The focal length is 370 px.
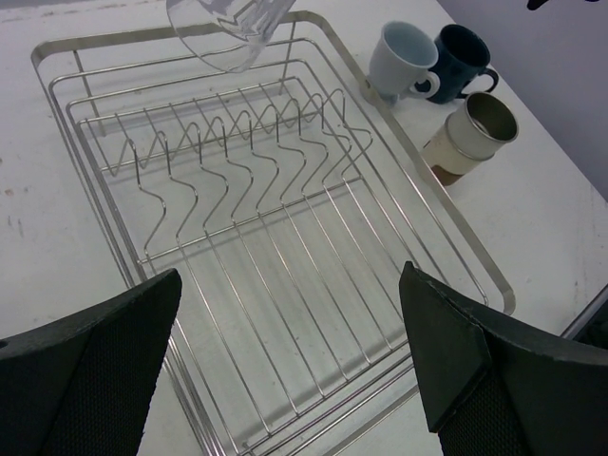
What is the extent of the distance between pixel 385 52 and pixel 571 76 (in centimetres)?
40.4

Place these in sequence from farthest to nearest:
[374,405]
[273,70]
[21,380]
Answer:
[273,70], [374,405], [21,380]

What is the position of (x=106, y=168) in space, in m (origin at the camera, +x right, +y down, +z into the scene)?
(-0.220, -0.068, 0.399)

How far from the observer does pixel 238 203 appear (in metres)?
0.420

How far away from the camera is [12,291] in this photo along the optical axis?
12.93 inches

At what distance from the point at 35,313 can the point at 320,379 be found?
27.2 centimetres

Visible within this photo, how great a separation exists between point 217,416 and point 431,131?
49.3 cm

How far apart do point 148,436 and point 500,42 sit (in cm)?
86.0

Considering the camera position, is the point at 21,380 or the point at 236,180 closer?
the point at 21,380

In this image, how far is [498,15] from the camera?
2.331ft

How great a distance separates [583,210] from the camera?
0.621m

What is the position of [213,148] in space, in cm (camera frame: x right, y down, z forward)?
(-11.7, -10.0, 44.9)

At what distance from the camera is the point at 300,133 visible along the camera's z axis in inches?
19.44

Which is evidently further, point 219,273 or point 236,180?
point 236,180

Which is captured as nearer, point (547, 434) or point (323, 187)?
point (547, 434)

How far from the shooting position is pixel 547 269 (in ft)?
1.771

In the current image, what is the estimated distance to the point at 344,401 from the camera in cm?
37.6

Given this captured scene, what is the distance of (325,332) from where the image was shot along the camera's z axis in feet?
1.313

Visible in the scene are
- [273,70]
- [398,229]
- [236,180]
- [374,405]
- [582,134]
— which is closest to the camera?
[374,405]

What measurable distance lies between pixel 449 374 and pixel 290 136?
1.402 feet

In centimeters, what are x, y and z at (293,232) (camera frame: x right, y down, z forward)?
(-2.0, 0.2, 43.6)

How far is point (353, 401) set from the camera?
15.02 inches

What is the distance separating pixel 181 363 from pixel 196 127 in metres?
0.269
